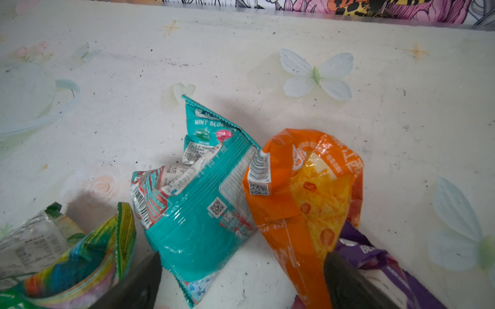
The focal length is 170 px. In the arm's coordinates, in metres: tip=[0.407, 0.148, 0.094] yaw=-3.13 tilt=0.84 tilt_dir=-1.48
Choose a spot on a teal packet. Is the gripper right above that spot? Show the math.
Teal packet: pixel (191, 208)
Spot straight below the gripper: (248, 250)
Gap right in the picture ≈ -0.041 m
Gap up in the picture ≈ 0.031 m
Picture right, in the arm's axes = (cos(yaw), sin(yaw)) = (cos(-3.13), sin(-3.13)) = (-1.000, -0.012)
Picture up, in the arm's axes = (-sin(yaw), cos(yaw)) = (0.012, -1.000)
Move = gap right × picture right + gap up × picture up = -0.041 × (-1.000, -0.012) + 0.031 × (0.012, -1.000) = (0.041, -0.031) m
Goal = tip + move = (0.407, 0.148) + (0.041, -0.031) = (0.448, 0.117) m
Distance to move = √(0.041² + (-0.031)²) = 0.051 m
Lined up (within 0.02 m)? 0.051 ≥ 0.02, so no
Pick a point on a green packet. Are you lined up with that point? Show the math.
Green packet: pixel (59, 234)
Spot straight below the gripper: (248, 250)
Gap right in the picture ≈ -0.169 m
Gap up in the picture ≈ 0.015 m
Picture right, in the arm's axes = (cos(yaw), sin(yaw)) = (cos(-3.13), sin(-3.13)) = (-1.000, -0.012)
Picture up, in the arm's axes = (-sin(yaw), cos(yaw)) = (0.012, -1.000)
Move = gap right × picture right + gap up × picture up = -0.169 × (-1.000, -0.012) + 0.015 × (0.012, -1.000) = (0.169, -0.013) m
Goal = tip + move = (0.407, 0.148) + (0.169, -0.013) = (0.576, 0.135) m
Distance to move = √(0.169² + (-0.013)²) = 0.169 m
Lined up (within 0.02 m)? 0.169 ≥ 0.02, so no
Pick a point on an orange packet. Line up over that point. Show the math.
Orange packet: pixel (303, 179)
Spot straight below the gripper: (248, 250)
Gap right in the picture ≈ 0.047 m
Gap up in the picture ≈ 0.051 m
Picture right, in the arm's axes = (cos(yaw), sin(yaw)) = (cos(-3.13), sin(-3.13)) = (-1.000, -0.012)
Picture up, in the arm's axes = (-sin(yaw), cos(yaw)) = (0.012, -1.000)
Move = gap right × picture right + gap up × picture up = 0.047 × (-1.000, -0.012) + 0.051 × (0.012, -1.000) = (-0.046, -0.052) m
Goal = tip + move = (0.407, 0.148) + (-0.046, -0.052) = (0.361, 0.096) m
Distance to move = √((-0.046)² + (-0.052)²) = 0.069 m
Lined up to begin with (within 0.02 m)? 0.069 ≥ 0.02, so no
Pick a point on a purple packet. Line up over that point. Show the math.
Purple packet: pixel (377, 265)
Spot straight below the gripper: (248, 250)
Gap right in the picture ≈ 0.092 m
Gap up in the picture ≈ -0.005 m
Picture right, in the arm's axes = (cos(yaw), sin(yaw)) = (cos(-3.13), sin(-3.13)) = (-1.000, -0.012)
Picture up, in the arm's axes = (-sin(yaw), cos(yaw)) = (0.012, -1.000)
Move = gap right × picture right + gap up × picture up = 0.092 × (-1.000, -0.012) + (-0.005) × (0.012, -1.000) = (-0.092, 0.004) m
Goal = tip + move = (0.407, 0.148) + (-0.092, 0.004) = (0.315, 0.152) m
Distance to move = √((-0.092)² + 0.004²) = 0.092 m
Lined up to begin with (within 0.02 m)? 0.092 ≥ 0.02, so no
